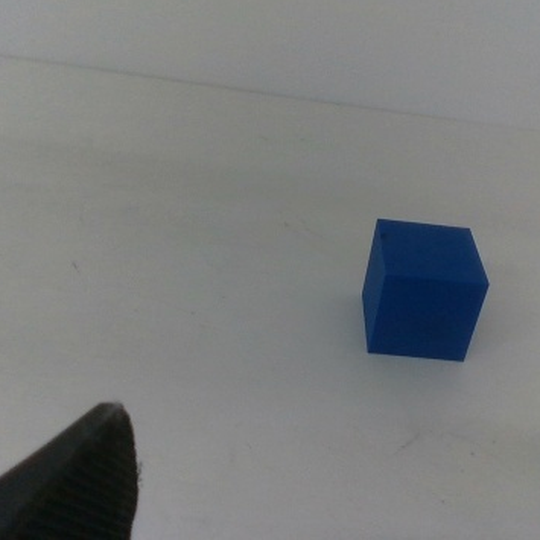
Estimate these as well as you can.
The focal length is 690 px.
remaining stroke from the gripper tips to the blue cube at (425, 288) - 20.7 cm
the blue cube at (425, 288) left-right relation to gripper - Right
